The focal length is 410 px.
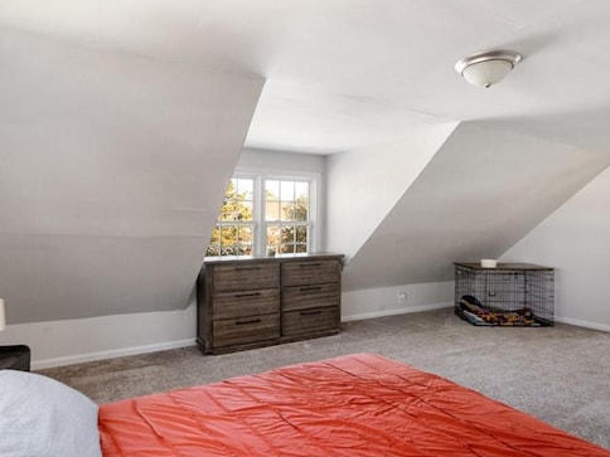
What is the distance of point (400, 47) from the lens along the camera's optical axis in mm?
2195

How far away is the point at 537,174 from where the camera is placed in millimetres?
4713

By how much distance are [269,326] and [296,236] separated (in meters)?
1.49

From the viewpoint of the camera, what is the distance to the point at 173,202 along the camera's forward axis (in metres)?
3.41

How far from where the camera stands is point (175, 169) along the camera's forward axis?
10.3 feet

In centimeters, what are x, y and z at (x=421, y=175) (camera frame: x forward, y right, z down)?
(414, 120, -54)

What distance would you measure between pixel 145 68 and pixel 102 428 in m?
1.87

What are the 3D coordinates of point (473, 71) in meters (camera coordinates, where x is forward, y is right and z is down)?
(2.30, 0.96, -0.90)

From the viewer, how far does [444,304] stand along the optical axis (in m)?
6.66

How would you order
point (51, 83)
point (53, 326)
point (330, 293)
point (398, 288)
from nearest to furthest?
point (51, 83) → point (53, 326) → point (330, 293) → point (398, 288)

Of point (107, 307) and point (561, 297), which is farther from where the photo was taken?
point (561, 297)

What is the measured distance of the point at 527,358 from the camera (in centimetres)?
403

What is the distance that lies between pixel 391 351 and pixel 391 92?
9.01 ft

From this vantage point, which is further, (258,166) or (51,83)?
(258,166)

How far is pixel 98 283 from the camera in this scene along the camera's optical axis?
13.1 feet

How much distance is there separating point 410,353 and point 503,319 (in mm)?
1946

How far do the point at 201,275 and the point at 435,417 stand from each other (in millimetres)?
3433

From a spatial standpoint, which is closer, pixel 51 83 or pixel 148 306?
pixel 51 83

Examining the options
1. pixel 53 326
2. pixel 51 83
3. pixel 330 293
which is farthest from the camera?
pixel 330 293

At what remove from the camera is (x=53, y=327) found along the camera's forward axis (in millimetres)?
4196

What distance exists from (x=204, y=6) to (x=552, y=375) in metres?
3.89

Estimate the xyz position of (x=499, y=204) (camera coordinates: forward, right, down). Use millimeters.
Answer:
(5153, 2534, -311)

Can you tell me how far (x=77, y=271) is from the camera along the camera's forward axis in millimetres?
3801
